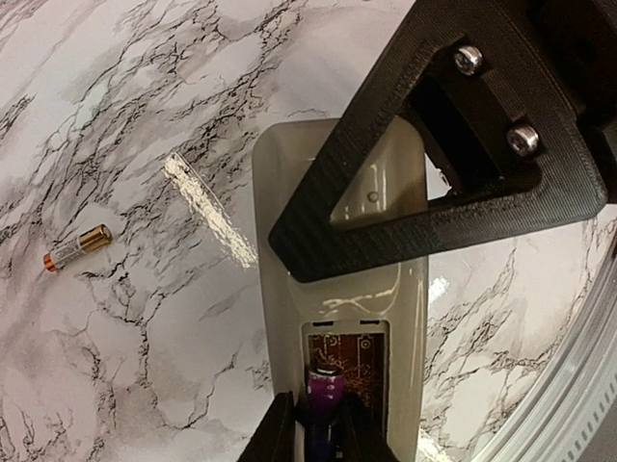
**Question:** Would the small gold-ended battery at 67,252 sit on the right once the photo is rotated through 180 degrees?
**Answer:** Yes

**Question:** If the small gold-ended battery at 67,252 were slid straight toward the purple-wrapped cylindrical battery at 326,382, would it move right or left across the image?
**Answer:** Right

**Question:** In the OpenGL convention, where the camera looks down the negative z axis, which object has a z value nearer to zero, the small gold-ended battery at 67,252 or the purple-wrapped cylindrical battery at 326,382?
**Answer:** The purple-wrapped cylindrical battery

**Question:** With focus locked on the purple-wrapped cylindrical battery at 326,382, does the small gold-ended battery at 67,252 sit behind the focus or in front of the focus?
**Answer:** Behind the focus

